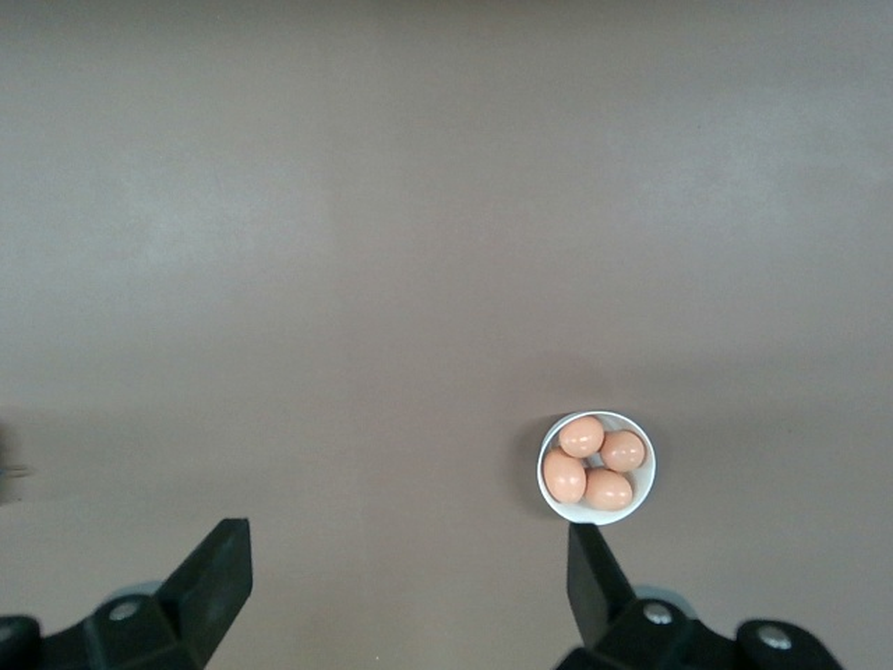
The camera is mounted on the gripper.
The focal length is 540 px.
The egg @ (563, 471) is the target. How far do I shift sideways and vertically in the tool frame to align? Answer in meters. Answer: right by 0.126 m / down by 0.115 m
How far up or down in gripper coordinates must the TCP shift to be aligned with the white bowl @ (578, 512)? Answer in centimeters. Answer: down by 16.2 cm
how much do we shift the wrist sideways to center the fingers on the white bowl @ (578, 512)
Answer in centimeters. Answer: right by 14.4 cm
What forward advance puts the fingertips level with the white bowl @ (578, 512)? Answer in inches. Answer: 14.3 in
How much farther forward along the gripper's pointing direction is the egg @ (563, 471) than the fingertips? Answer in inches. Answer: 14.1 in
